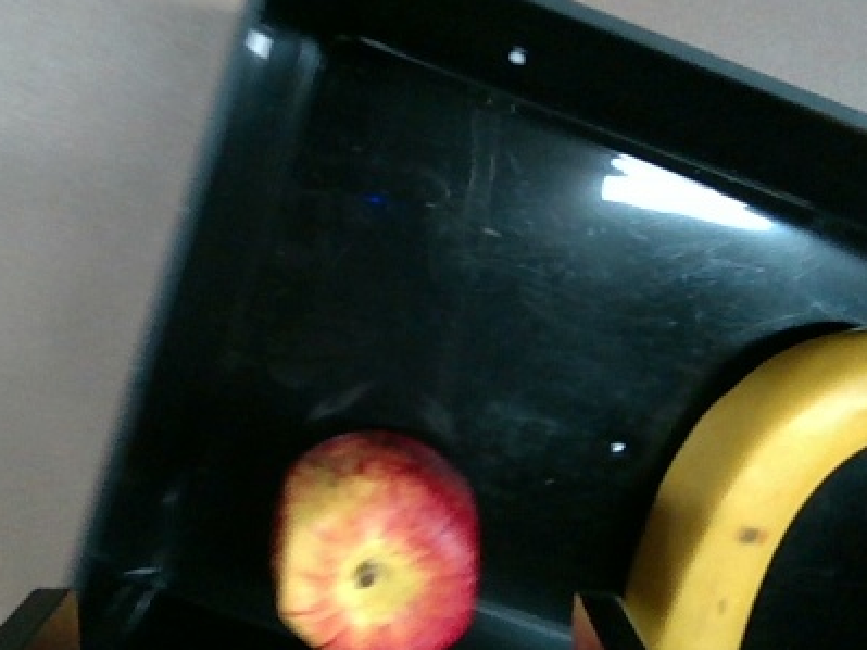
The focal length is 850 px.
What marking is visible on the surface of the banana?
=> The banana has small brown spots on its yellow peel.
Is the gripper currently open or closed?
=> The gripper is open.
Please estimate the fingertips' distance from the apple at 377,546. Answer in inches.
=> 3.6
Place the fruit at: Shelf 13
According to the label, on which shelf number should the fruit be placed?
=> Shelf 13
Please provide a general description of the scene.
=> A glossy black tray rests on a plain, light-coloured surface and holds a red and yellow apple and a yellow banana. Light reflects off the bottom of the tray, and the tips of the gripper are visible at the lower edge of the view.
Align with the banana at 763,483: left or right?
=> right
Along the approach axis only, how far from the fingertips to the banana at 763,483 in inches?
=> 4.4
